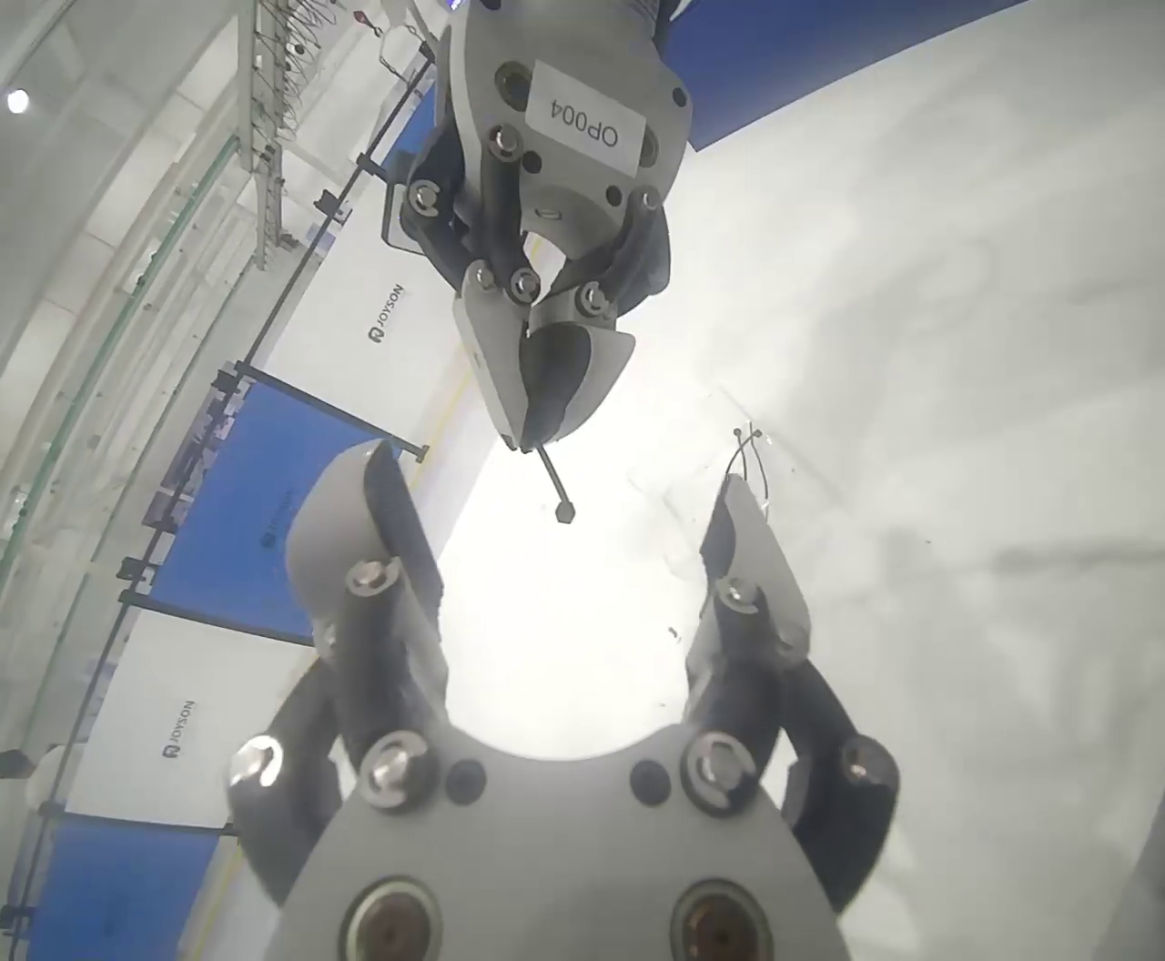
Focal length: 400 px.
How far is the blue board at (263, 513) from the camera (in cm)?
226.3
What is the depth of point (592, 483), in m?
0.422
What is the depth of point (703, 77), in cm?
48.0
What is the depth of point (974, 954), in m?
0.134
